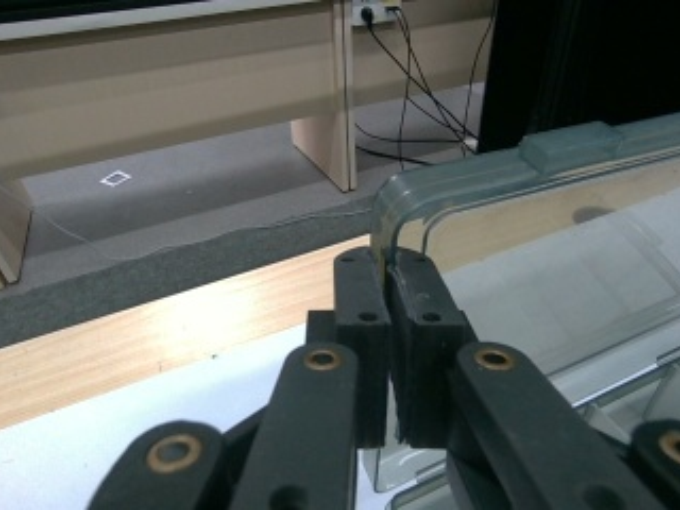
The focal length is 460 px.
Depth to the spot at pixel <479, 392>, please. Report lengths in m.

0.06

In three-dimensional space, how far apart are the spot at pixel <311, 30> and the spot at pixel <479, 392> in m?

1.56

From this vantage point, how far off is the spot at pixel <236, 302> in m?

0.35

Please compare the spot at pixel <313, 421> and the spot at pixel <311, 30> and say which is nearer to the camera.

spot at pixel <313, 421>

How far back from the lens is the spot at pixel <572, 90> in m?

1.27

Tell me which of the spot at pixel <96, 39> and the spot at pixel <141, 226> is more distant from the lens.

spot at pixel <141, 226>

